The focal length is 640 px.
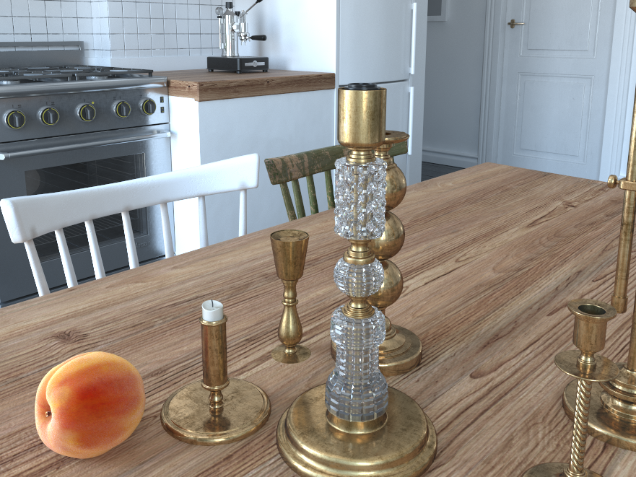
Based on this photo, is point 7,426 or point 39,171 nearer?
point 7,426

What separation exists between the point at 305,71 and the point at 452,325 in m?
2.32

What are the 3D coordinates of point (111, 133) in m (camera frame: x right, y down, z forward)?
(-0.76, -0.38, 2.30)

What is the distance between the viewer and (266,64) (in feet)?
9.46

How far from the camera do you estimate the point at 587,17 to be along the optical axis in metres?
4.21

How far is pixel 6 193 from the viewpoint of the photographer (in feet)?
6.79

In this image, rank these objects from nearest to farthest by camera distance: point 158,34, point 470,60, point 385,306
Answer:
point 385,306 → point 158,34 → point 470,60

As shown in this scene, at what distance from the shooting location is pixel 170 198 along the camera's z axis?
111cm

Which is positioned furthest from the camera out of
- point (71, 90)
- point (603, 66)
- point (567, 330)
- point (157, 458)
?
point (603, 66)

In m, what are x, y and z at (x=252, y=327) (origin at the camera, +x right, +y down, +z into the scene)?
(-0.08, 0.11, 0.78)

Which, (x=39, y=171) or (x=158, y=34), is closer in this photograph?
(x=39, y=171)

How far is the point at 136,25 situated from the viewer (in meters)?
2.82

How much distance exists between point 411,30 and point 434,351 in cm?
279

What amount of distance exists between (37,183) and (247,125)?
0.82 m

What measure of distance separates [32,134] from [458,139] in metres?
3.65

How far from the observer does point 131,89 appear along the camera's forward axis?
231 cm

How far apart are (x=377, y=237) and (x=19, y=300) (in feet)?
6.58

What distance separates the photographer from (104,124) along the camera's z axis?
2266mm

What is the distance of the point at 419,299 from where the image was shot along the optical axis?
0.86 meters

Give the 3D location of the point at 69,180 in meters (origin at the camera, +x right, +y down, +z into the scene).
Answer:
(-0.88, -0.20, 2.22)

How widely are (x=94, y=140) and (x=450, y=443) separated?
199cm

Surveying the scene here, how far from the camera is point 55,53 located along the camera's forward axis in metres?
2.70
